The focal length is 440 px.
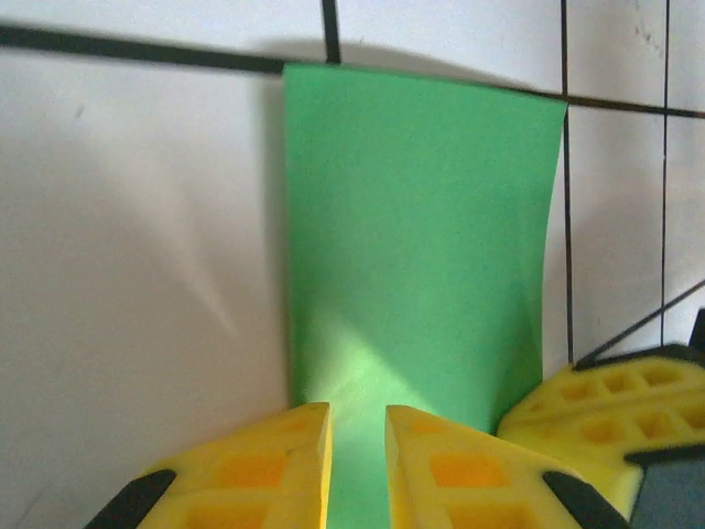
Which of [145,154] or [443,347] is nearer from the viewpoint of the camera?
[145,154]

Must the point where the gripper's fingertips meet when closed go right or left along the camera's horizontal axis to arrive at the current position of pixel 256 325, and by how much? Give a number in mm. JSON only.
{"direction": "left", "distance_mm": 20}

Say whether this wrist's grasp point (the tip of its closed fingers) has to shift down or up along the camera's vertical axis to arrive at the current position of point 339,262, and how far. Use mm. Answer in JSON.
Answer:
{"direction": "up", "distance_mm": 35}

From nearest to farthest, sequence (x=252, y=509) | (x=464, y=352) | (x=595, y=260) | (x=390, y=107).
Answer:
(x=252, y=509) < (x=390, y=107) < (x=464, y=352) < (x=595, y=260)

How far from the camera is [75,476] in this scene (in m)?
0.068

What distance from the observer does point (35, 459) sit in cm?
6.5

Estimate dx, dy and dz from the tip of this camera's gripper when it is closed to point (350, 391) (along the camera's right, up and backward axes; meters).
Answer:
(-0.001, 0.005, -0.007)

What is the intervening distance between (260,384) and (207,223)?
0.110ft

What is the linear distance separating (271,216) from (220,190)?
1.1 centimetres

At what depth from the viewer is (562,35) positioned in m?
0.148

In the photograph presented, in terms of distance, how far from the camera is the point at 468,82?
119mm

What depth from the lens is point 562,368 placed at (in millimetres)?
164

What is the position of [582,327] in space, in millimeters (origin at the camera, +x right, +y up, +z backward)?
(92, -24, -171)

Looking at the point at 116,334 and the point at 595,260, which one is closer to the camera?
the point at 116,334

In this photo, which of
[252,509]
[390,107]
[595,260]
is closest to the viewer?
[252,509]

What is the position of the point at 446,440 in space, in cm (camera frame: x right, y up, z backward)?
(1.6, -2.9, -7.3)

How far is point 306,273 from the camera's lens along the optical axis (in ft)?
0.301

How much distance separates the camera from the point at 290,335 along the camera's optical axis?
9.0cm

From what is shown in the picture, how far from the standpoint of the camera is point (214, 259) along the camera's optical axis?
0.262ft

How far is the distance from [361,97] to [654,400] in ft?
0.384

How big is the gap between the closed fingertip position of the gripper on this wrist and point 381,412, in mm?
15

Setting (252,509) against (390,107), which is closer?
(252,509)

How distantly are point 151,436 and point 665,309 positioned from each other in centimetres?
25.6

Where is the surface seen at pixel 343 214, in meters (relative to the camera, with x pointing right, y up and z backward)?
(-0.002, 0.012, -0.096)

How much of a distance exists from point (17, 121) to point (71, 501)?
58 mm

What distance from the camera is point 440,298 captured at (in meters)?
0.118

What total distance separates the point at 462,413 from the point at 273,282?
2.92 inches
